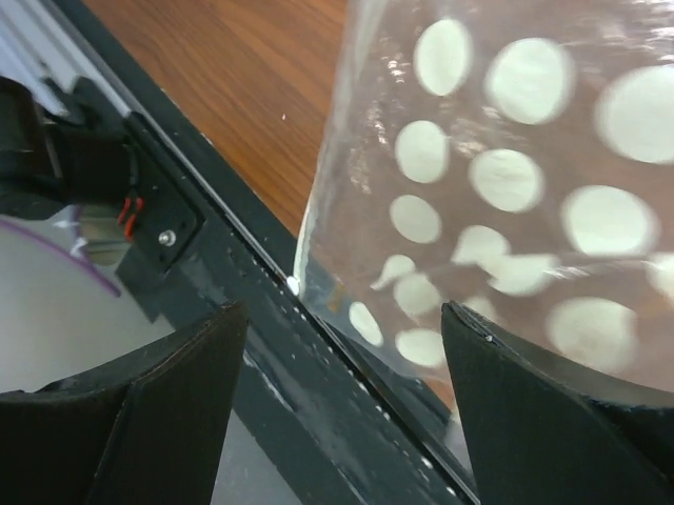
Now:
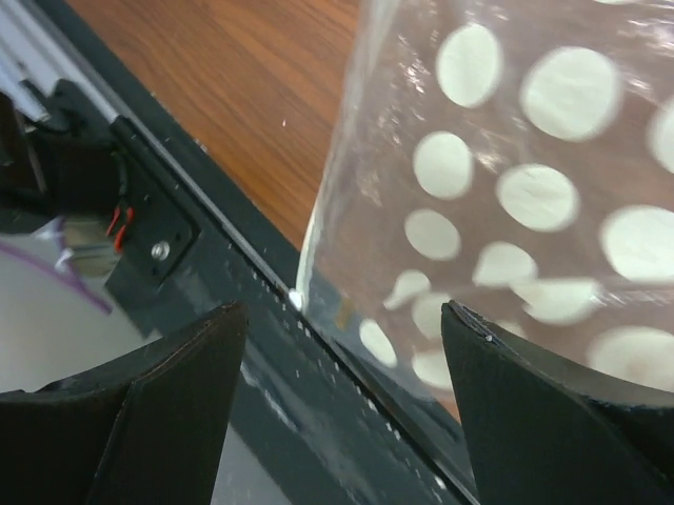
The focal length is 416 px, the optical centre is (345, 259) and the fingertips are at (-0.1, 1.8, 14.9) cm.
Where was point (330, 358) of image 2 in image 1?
[324, 341]
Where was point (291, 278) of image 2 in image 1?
[288, 265]
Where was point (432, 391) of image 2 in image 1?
[416, 370]
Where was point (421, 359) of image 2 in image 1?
[404, 338]
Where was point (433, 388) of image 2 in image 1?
[417, 367]
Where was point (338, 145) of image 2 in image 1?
[330, 136]
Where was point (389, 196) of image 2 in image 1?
[376, 184]
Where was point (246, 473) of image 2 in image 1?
[245, 452]
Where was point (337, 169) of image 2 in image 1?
[330, 160]
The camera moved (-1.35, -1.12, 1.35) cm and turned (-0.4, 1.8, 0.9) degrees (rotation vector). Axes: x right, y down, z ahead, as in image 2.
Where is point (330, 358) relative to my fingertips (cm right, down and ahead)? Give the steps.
Same point in image 1: (324, 341)
Lens distortion: small
With the camera's turn undone = (324, 341) rotated by (0.4, -1.8, -0.9) degrees = (312, 339)
Shift in y = 339 - 358 = -19 px
Pixels from centre = 339 - 259 = 80 px
Depth = (focal length * move down - pixels from centre * move ahead) / shift = (416 * (-1.12) - 80 * 1.35) / (-19) = (-465.92 - 108) / (-19) = -573.92 / (-19) = 30.2 cm
Right of the camera = (x - centre x) * depth / focal length = (330 - 345) * 30.2 / 416 = -1.1 cm
Down from the camera = (y - centre y) * depth / focal length = (358 - 259) * 30.2 / 416 = 7.2 cm
From the fingertips = (right, down, depth) - fingertips = (-1.1, 7.2, 30.2) - (-0.1, 1.8, 14.9) = (-1.0, 5.4, 15.3) cm
Would the fingertips close on that exact spot? no
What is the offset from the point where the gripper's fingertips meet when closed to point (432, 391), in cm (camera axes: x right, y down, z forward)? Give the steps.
Same point in image 1: (416, 370)
Lens distortion: small
With the camera's turn undone = (416, 370) rotated by (0.4, -1.8, -0.9) degrees = (404, 365)
Shift in x = 404 - 432 = -28 px
Pixels from centre = 404 - 345 = 59 px
Depth = (focal length * move right - pixels from centre * move ahead) / shift = (416 * (-1.35) - 59 * 1.35) / (-28) = (-561.6 - 79.65) / (-28) = -641.25 / (-28) = 22.9 cm
Right of the camera = (x - centre x) * depth / focal length = (432 - 345) * 22.9 / 416 = 4.8 cm
Down from the camera = (y - centre y) * depth / focal length = (391 - 259) * 22.9 / 416 = 7.3 cm
From the fingertips = (right, down, depth) - fingertips = (4.8, 7.3, 22.9) - (-0.1, 1.8, 14.9) = (4.9, 5.5, 8.0) cm
Would the fingertips close on that exact spot? no
